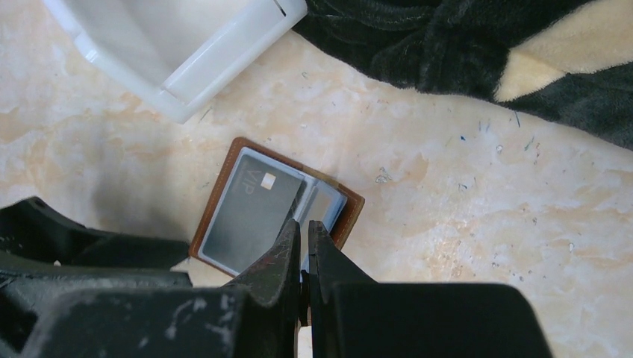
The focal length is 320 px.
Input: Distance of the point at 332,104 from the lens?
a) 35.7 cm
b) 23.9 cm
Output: b)
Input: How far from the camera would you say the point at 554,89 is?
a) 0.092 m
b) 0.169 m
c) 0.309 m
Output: b)
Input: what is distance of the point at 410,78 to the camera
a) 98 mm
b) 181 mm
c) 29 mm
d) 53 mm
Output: b)
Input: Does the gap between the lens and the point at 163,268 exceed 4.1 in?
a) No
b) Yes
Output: b)
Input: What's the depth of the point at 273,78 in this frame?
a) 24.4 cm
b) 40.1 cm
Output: a)
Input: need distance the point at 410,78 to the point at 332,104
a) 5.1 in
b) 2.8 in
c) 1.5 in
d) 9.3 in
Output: b)
